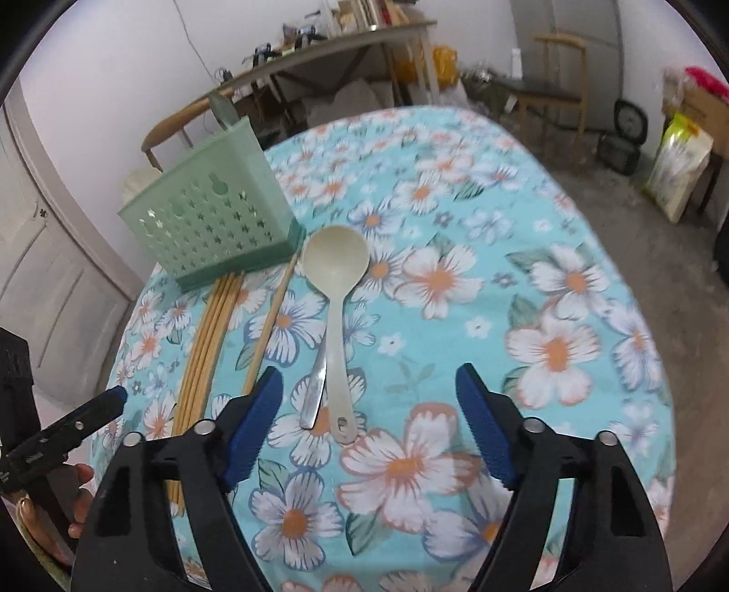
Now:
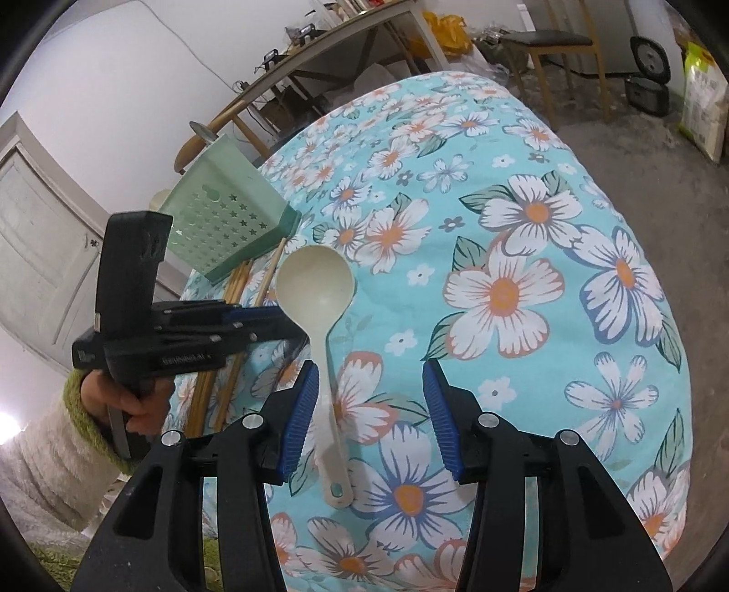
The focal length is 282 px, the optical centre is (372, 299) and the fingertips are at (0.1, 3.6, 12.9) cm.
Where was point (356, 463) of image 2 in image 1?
[442, 513]
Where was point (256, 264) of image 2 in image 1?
[251, 280]
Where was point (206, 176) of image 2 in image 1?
[217, 163]
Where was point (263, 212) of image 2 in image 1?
[274, 221]
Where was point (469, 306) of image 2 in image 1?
[532, 361]
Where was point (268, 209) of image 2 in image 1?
[278, 218]
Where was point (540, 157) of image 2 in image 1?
[570, 227]
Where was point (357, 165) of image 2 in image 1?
[379, 190]
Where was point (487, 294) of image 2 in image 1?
[545, 351]
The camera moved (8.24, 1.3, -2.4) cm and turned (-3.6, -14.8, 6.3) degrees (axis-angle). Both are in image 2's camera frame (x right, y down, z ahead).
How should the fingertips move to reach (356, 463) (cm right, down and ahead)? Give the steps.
Same point in image 1: (442, 513)
Lens distortion: too large to triangulate
Estimated depth ≈ 12.7 cm
Right of the camera ≈ -0.8 cm
Down from the camera ≈ 8.4 cm
Offset = (right, down, depth) - fingertips = (-0.8, 8.4, 12.7) - (0.1, 3.6, 12.9) = (-0.9, 4.8, -0.2) cm
Between the fingers? no
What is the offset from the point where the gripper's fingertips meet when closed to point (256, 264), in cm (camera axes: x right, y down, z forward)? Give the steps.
Same point in image 1: (251, 280)
Lens distortion: small
Corrected for the turn = (251, 280) rotated by (3.6, 14.8, -6.3) degrees = (328, 273)
Disparity in x = 328 - 256 = 72 px
Pixels from centre = 328 - 372 = -44 px
Depth = (focal length · move right - pixels from centre · move ahead) / disparity = (282 · 8.24 - (-44) · (-2.4)) / 72 = (2323.68 - 105.6) / 72 = 2218.08 / 72 = 30.8 cm
Right of the camera ≈ -13.5 cm
Down from the camera ≈ -4.0 cm
Offset = (right, down, depth) - fingertips = (-13.5, -4.0, 30.8) - (0.1, 3.6, 12.9) = (-13.6, -7.6, 17.9) cm
Between the fingers? no
